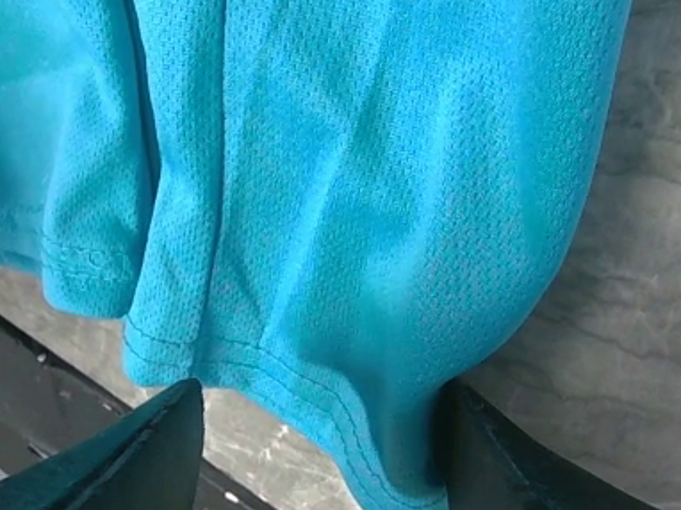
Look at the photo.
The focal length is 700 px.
Q1. How far in front of the tool tip does the teal cloth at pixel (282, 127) sit along the approach axis, ignoring sideways offset? In millimeters, please.
A1. 28

